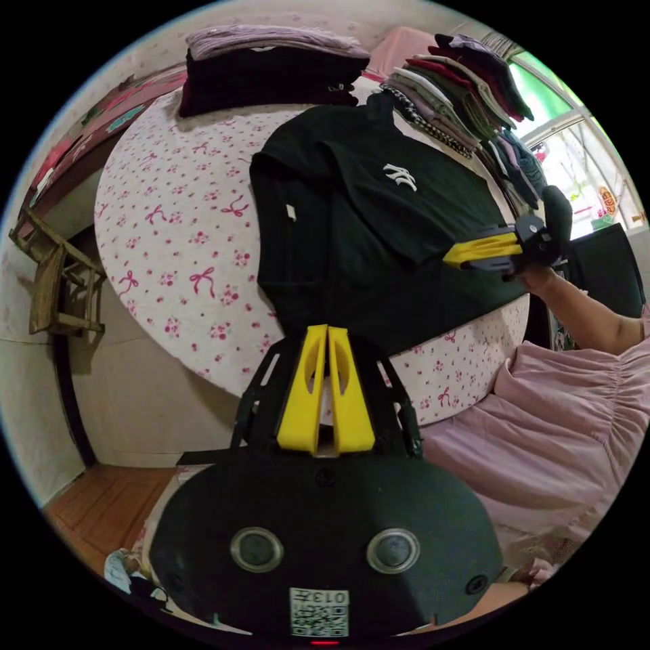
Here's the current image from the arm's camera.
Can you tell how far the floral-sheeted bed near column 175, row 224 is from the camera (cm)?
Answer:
15.4
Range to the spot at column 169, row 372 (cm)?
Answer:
79.1
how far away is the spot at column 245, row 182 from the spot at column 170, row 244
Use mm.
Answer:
117
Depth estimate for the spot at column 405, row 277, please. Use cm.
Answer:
22.5
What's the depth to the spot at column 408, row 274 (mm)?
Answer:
228
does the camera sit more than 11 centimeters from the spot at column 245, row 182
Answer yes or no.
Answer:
Yes
